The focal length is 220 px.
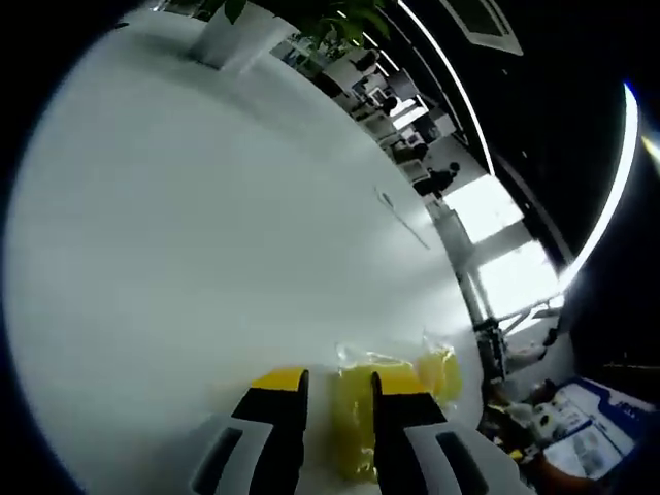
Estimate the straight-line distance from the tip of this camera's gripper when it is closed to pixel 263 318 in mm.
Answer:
50

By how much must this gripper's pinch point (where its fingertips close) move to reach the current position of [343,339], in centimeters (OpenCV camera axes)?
(0.5, 0.8, 5.1)

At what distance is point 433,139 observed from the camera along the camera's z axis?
9.769ft

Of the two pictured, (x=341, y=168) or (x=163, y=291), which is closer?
(x=163, y=291)

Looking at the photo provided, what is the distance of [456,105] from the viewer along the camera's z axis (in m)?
3.672

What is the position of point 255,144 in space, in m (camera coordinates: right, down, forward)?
(-0.092, -0.132, 0.191)

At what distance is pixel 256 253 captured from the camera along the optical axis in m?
0.144

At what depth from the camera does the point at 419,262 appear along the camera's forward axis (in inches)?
18.68

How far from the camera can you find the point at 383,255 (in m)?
0.319

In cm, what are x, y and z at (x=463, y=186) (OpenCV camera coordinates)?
(316.2, -216.6, 472.9)

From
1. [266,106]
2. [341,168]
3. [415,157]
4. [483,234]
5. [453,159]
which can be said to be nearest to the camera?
[266,106]

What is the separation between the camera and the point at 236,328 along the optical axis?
0.110 meters

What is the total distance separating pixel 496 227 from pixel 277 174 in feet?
17.685

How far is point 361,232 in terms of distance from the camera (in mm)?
293

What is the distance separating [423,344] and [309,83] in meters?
0.879

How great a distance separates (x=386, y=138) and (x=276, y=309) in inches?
112.48

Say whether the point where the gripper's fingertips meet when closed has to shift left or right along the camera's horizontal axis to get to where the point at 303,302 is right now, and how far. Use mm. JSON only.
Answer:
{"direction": "left", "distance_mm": 25}

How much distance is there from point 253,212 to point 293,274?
58mm

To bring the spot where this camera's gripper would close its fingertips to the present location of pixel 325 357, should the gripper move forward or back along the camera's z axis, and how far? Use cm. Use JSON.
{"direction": "forward", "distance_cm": 2.7}

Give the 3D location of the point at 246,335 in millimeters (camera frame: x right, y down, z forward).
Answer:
(-54, 38, 113)

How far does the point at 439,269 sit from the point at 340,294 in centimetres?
54.8

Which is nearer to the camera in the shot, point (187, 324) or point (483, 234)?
point (187, 324)

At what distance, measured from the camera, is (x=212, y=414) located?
7.6 cm

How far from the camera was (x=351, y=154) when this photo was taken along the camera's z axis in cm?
44.5

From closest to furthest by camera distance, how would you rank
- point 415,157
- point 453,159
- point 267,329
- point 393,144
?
point 267,329, point 415,157, point 393,144, point 453,159

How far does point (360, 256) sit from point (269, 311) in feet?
0.498

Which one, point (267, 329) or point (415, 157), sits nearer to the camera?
point (267, 329)
